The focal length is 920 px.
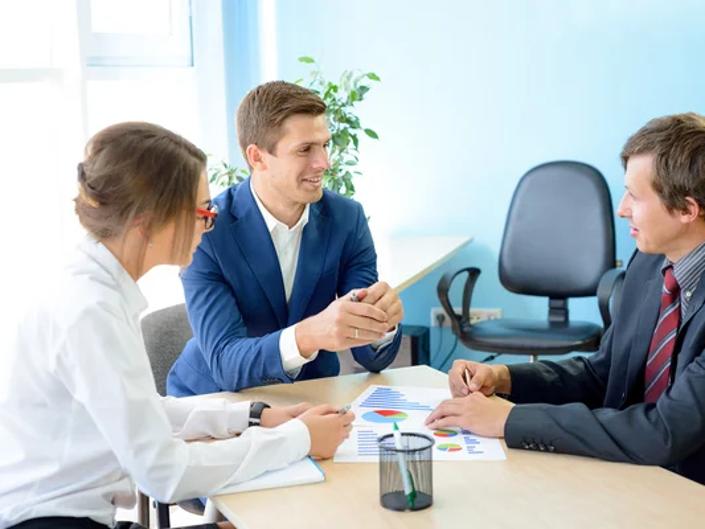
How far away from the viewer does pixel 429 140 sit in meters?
4.46

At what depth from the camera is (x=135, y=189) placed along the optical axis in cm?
149

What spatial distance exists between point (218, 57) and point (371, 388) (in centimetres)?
254

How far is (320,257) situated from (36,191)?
1293 millimetres

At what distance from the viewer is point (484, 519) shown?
4.59 ft

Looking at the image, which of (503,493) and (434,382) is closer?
(503,493)

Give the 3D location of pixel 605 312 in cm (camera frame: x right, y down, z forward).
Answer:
(98, 19, 359)

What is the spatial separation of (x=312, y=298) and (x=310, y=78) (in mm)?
2439

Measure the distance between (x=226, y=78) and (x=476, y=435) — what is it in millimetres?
2907

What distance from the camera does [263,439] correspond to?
1.58m

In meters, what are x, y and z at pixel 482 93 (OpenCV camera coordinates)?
(0.61, -0.81, 4.36)

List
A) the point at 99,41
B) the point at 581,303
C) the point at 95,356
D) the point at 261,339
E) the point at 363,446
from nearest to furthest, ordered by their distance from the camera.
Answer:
the point at 95,356 → the point at 363,446 → the point at 261,339 → the point at 99,41 → the point at 581,303

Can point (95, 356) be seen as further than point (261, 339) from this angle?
No

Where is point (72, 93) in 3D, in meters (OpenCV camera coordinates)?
(-1.01, -0.62, 3.31)

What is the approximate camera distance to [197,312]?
7.23 feet

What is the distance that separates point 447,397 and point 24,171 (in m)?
1.79

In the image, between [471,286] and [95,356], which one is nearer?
[95,356]

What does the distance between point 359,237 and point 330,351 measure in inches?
14.0

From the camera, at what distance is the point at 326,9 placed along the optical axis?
450cm

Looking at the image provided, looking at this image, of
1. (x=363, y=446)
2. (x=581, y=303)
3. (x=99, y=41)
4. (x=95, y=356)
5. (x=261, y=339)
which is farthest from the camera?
(x=581, y=303)

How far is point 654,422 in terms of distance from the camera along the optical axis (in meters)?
1.65

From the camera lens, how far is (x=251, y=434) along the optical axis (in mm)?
1588

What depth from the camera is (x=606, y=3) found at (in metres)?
4.12
